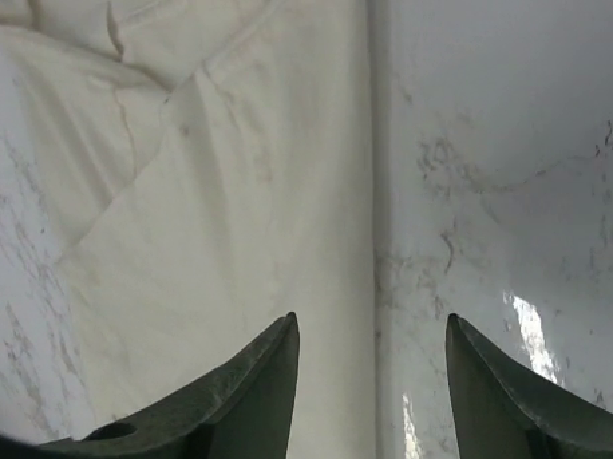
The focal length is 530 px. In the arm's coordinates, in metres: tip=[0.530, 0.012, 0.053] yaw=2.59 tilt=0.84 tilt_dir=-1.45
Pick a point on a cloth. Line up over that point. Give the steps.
Cloth: at (197, 99)
Where the gripper would land: (440, 294)
Gap right in the picture: about -0.122 m
Gap up in the picture: about 0.070 m
Picture right, in the arm's axes = (cos(yaw), sin(yaw)) = (cos(2.59), sin(2.59)) = (-0.852, 0.524)
Picture up, in the arm's axes = (-sin(yaw), cos(yaw)) = (-0.524, -0.852)
Move = gap right * picture right + gap up * picture up = -0.122 * (-0.852, 0.524) + 0.070 * (-0.524, -0.852) = (0.067, -0.124) m
New position = tip + move = (0.530, 0.012) + (0.067, -0.124) = (0.597, -0.112) m
Distance to move = sqrt(0.067^2 + (-0.124)^2) = 0.141 m
Lined up before the move (within 0.02 m)? 0.141 >= 0.02, so no
